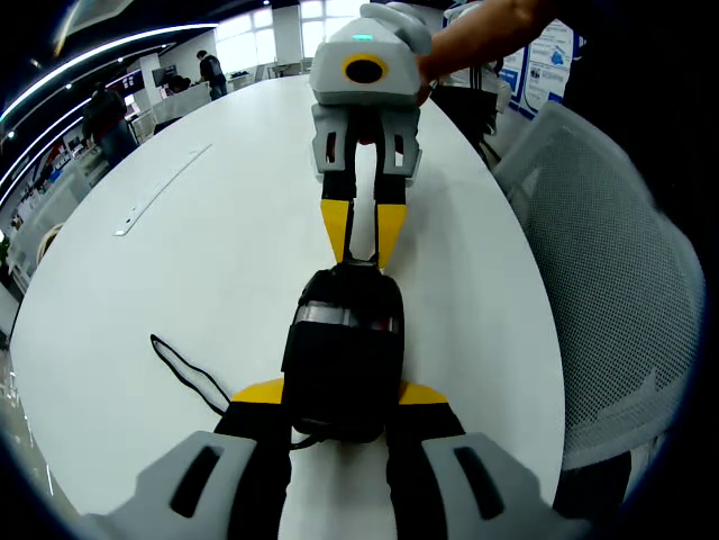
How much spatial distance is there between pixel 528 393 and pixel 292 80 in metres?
1.662

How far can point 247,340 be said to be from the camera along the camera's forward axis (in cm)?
16.2

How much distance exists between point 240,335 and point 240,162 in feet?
0.994

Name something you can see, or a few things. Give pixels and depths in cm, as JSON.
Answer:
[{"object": "black tape measure", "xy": [343, 350], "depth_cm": 8.0}]

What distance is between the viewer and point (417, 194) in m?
0.274

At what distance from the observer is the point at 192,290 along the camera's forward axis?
0.187 m

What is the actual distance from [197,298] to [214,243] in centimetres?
6.8

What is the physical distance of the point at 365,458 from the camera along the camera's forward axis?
0.114 m

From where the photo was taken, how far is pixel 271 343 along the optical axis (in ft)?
0.531

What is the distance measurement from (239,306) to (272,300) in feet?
0.095

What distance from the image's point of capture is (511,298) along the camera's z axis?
7.30 inches

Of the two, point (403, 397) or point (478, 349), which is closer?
point (403, 397)

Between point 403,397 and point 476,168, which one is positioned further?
point 476,168

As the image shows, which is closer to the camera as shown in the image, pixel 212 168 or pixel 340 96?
pixel 340 96

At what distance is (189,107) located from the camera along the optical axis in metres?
1.205

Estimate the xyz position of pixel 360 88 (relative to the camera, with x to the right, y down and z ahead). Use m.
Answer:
(0.007, -0.125, 0.127)

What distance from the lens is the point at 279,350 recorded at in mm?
159

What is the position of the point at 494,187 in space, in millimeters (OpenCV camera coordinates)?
(227, -130, 301)
